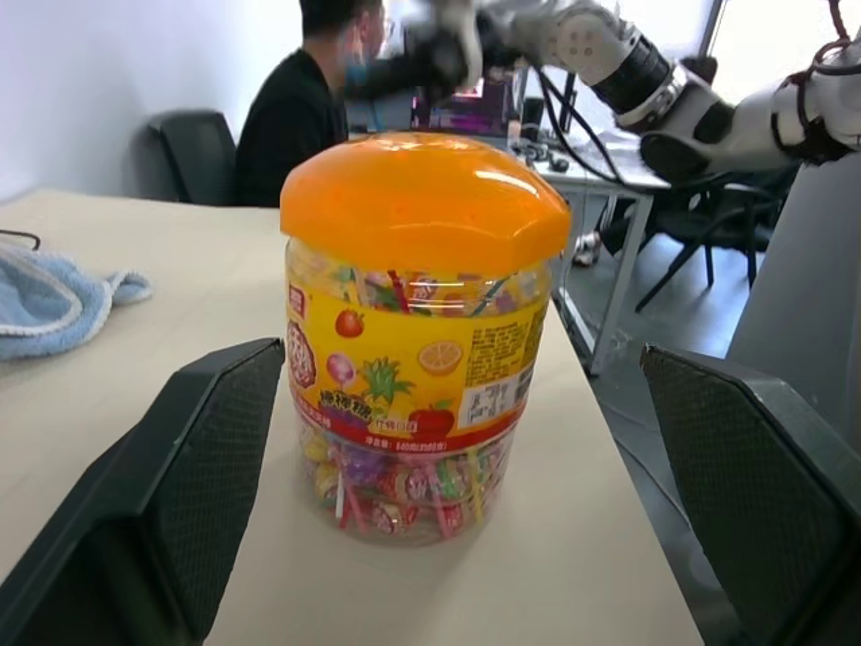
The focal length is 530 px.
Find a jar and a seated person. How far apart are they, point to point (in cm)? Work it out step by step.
Jar: at (417, 325), depth ≈ 19.7 cm
Seated person: at (311, 108), depth ≈ 95.5 cm
Gap in the image plane ≈ 44.5 cm
Depth gap = 95.5 − 19.7 = 75.8 cm
Total distance = √(gap in the image plane² + depth gap²) = √(44.5² + 75.8²) = 87.9 cm
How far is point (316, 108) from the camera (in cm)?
95.8
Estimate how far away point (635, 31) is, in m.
0.39
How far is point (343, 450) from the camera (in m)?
0.24
